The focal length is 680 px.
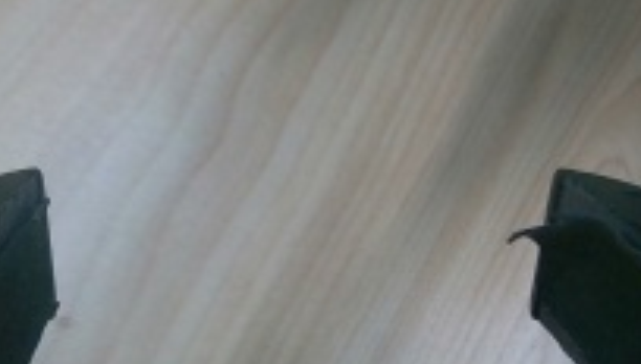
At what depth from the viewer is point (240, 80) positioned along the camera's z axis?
0.717ft

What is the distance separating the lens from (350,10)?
23.9 cm

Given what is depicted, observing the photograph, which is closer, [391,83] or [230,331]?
[230,331]

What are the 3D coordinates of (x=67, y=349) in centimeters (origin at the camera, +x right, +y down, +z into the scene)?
(-6.6, 4.4, 17.1)

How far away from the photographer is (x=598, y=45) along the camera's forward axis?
0.810 feet

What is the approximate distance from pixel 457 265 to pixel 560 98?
7.3cm

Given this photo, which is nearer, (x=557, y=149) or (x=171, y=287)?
(x=171, y=287)

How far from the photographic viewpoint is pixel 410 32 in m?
0.238

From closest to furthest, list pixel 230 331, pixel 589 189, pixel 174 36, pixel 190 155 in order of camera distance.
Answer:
pixel 589 189
pixel 230 331
pixel 190 155
pixel 174 36

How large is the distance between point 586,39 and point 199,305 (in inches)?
6.38

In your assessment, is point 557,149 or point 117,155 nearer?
point 117,155

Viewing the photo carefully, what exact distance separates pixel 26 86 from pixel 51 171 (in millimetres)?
32

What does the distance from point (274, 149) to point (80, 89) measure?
0.210 ft

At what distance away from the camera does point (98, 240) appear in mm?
186

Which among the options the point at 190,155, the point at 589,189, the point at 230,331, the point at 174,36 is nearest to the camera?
the point at 589,189

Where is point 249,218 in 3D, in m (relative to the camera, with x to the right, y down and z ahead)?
(-0.021, 0.011, 0.197)

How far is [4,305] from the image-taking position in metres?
0.078

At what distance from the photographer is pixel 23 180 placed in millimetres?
88

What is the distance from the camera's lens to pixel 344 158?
211 mm

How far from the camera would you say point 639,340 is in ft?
0.264

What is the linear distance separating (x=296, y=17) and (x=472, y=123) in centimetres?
6.8

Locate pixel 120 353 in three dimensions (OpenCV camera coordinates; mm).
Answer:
(-52, 45, 172)

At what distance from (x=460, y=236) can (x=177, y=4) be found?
11.9cm
